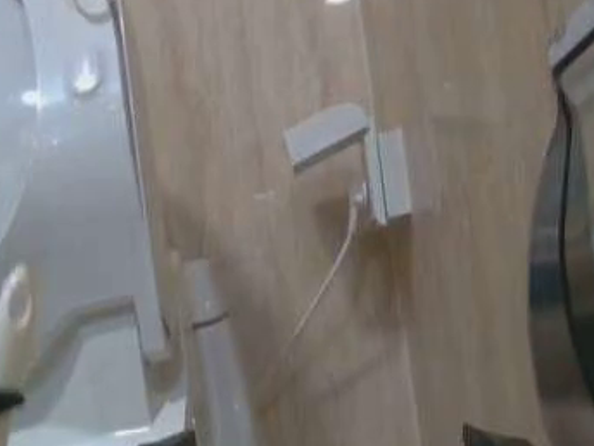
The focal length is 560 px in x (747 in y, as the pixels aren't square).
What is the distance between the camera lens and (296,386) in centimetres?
85.2

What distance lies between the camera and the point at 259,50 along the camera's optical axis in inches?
35.66

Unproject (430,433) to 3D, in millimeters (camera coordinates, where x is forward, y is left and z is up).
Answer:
(734, -180, -210)

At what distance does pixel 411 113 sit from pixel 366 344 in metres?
0.302

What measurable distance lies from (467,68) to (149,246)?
29.5cm

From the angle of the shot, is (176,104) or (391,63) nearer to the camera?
(391,63)

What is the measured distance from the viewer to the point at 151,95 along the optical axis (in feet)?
2.930

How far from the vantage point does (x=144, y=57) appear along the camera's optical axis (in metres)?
0.898

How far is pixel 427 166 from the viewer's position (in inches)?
24.68

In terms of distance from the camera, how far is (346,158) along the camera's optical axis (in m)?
0.891

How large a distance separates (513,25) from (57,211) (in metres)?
0.382

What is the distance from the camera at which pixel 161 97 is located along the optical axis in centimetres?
89.4

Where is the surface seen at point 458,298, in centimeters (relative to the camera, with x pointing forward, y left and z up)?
(55.8, -16.3, -5.7)

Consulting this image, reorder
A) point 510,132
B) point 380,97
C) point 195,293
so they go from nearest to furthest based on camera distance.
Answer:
1. point 510,132
2. point 195,293
3. point 380,97

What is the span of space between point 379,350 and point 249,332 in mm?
201

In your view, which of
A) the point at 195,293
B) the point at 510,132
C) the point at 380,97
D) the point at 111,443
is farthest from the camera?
the point at 380,97

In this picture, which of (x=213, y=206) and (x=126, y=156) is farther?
(x=213, y=206)

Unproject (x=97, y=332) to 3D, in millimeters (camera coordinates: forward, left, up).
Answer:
(497, 176, -73)

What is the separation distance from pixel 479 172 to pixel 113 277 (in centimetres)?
32.2

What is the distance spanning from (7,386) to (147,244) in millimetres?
159

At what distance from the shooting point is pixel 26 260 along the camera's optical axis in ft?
1.606

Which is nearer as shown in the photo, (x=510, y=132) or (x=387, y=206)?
(x=510, y=132)

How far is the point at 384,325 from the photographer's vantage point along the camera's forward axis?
0.857 metres
